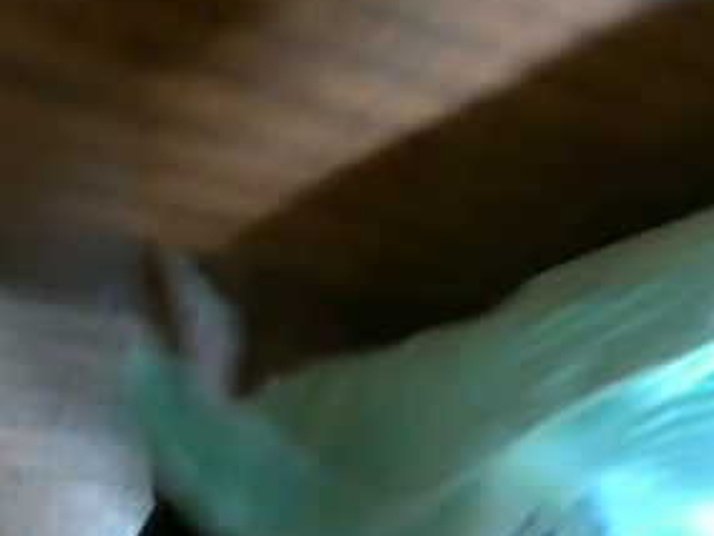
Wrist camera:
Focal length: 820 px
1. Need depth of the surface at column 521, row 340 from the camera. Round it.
Roughly 3 in from the viewpoint.
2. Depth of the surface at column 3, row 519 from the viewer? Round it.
Looks like 3 in.
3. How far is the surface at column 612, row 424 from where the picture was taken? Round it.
Somewhere near 3 in.
